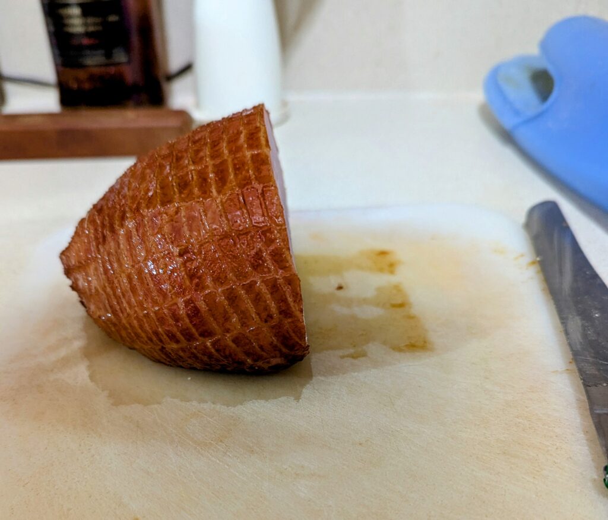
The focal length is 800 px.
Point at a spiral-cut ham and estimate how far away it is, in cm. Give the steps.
Pixel: (196, 253)
Edges: (194, 366), (199, 127)
Apparent span = √((199 − 194)² + (366 − 127)²) = 239 px
Real span ≈ 12.0 cm
Distance from the camera = focal length × real span ÷ apparent span = 800 × 12.0 ÷ 239 = 40.2 cm
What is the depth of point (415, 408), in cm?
41.2
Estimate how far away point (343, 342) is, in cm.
45.1
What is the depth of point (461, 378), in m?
0.427
